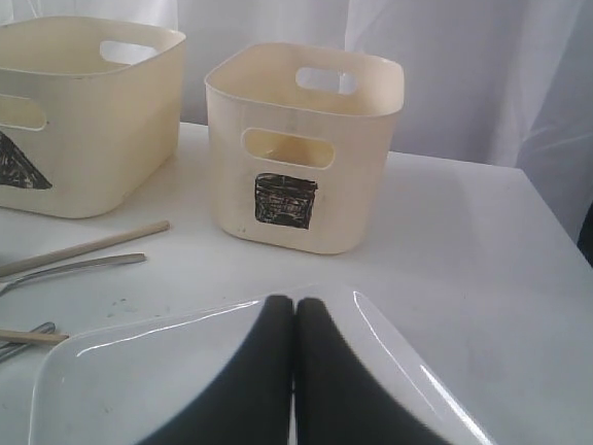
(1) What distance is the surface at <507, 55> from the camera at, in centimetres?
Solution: approx. 70.8 centimetres
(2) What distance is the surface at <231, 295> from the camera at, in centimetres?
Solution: approx. 43.4 centimetres
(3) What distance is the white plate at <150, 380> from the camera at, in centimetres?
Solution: approx. 34.9 centimetres
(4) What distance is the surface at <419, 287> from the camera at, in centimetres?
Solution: approx. 46.4 centimetres
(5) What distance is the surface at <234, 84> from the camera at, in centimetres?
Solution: approx. 51.8 centimetres
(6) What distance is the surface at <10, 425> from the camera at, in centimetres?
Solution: approx. 31.4 centimetres
